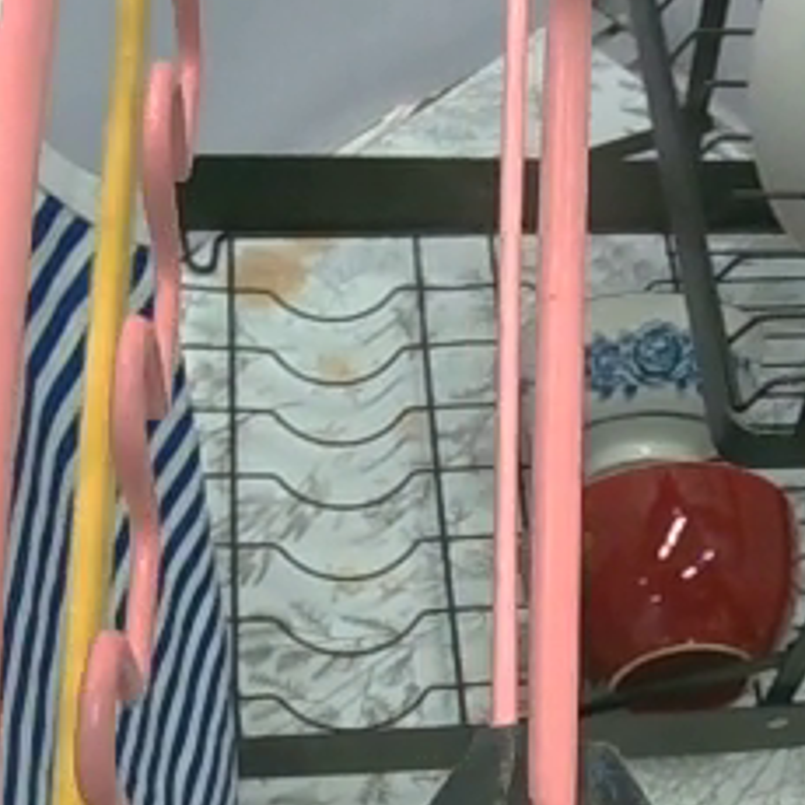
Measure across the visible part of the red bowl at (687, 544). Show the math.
Real span: about 8.1 cm
Opposite edges: (689, 463), (689, 677)
Apparent span = 677 - 463 = 214 px
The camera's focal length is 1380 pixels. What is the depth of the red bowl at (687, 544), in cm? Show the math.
Depth = focal length * real span / apparent span = 1380 * 8.1 / 214 = 52.2 cm
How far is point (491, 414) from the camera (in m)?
0.638
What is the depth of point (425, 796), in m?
0.572
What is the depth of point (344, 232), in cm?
66.1
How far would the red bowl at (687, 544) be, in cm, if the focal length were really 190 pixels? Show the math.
Depth = focal length * real span / apparent span = 190 * 8.1 / 214 = 7.2 cm
